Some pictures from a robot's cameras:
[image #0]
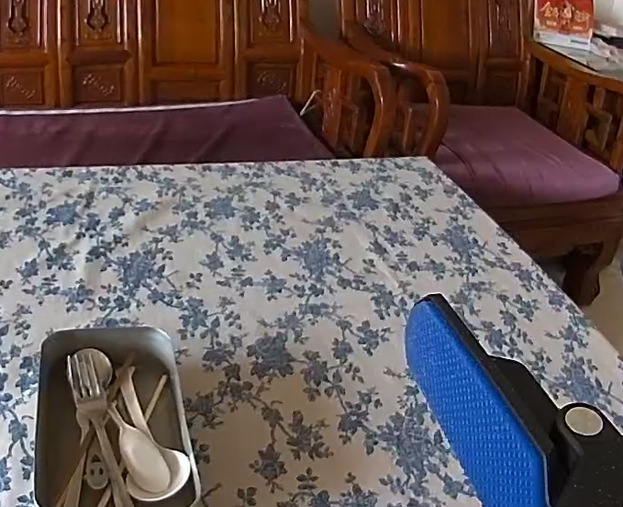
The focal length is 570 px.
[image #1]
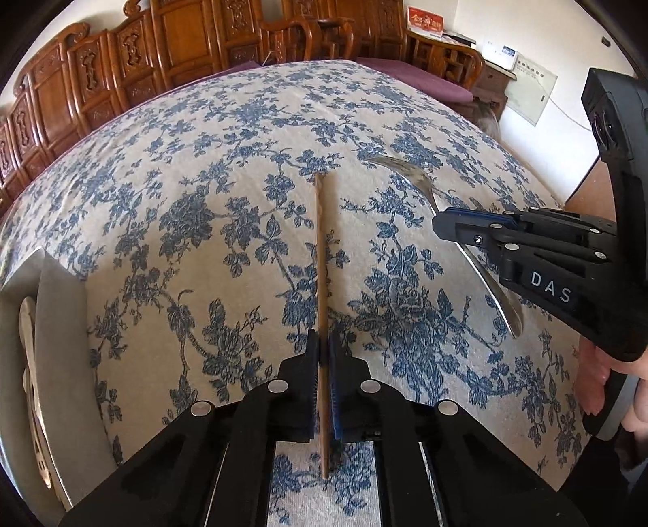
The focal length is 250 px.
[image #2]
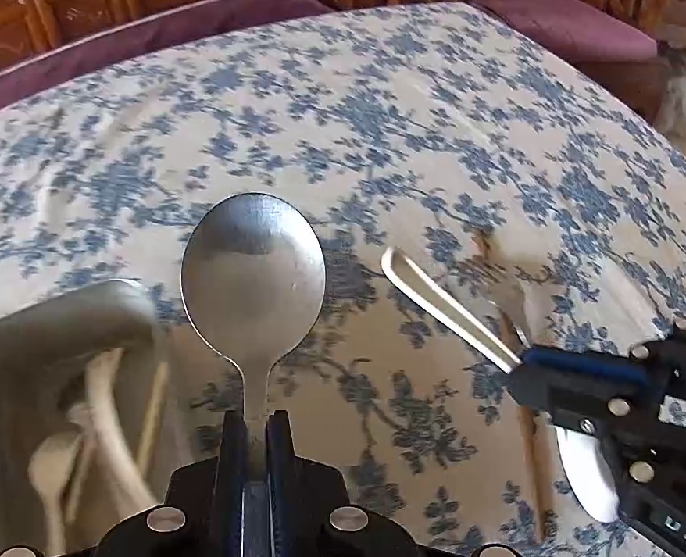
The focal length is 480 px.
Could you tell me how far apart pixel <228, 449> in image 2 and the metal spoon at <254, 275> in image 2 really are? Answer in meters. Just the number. 0.060
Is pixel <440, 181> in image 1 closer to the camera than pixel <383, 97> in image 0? Yes.
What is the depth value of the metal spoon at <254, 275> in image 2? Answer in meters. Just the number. 0.145
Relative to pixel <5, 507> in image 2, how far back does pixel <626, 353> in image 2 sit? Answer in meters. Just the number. 0.082
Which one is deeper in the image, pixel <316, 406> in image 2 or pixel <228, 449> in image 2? pixel <316, 406> in image 2
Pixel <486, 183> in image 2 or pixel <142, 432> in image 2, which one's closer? pixel <142, 432> in image 2
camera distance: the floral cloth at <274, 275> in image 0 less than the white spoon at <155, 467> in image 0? No.
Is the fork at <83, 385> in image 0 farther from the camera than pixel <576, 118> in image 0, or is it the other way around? pixel <576, 118> in image 0
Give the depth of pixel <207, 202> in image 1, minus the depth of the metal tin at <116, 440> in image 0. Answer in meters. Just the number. -0.266
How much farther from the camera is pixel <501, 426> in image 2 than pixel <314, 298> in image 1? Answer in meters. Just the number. 0.097
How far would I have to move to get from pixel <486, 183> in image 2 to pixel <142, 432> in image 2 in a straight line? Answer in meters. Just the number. 0.304
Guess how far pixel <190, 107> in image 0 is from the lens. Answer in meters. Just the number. 1.432
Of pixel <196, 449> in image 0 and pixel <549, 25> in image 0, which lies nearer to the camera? pixel <196, 449> in image 0
